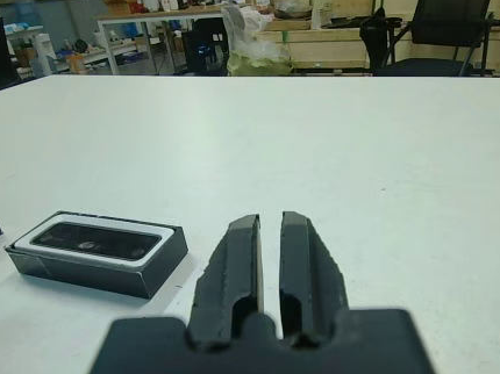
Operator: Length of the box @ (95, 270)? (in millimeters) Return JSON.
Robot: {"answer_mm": 109}
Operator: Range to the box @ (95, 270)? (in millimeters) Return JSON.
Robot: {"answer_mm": 207}
